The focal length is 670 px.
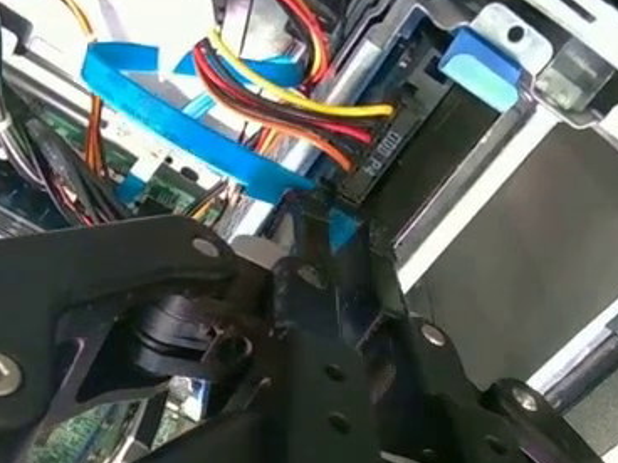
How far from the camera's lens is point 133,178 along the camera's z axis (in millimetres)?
259

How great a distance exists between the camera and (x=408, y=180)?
158 mm

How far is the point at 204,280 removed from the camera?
10.4cm

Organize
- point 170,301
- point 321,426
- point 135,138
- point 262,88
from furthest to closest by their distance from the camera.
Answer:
point 135,138 → point 262,88 → point 170,301 → point 321,426

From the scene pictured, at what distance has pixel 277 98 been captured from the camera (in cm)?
14.9

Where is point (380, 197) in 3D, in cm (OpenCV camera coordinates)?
(1.7, -0.8, 16.0)

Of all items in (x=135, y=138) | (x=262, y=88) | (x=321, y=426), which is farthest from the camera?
(x=135, y=138)

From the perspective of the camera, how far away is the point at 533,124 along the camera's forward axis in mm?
148

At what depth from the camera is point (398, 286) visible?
13.7 cm

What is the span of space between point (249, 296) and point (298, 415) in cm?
3.8

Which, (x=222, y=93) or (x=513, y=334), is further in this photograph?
(x=513, y=334)

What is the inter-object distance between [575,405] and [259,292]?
89 millimetres

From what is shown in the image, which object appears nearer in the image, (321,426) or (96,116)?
(321,426)

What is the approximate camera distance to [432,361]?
114mm

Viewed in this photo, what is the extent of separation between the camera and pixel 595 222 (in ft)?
0.706

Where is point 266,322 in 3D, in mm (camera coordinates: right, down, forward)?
(-7, 15, 108)

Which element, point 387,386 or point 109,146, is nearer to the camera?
point 387,386

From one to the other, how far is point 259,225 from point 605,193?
0.119 metres

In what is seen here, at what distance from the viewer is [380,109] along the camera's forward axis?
144 mm

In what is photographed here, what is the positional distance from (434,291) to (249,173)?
165 mm

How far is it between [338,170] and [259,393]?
0.237ft

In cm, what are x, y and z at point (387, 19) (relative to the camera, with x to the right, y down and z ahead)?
(1.8, -5.0, 16.2)

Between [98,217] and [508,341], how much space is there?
154 millimetres
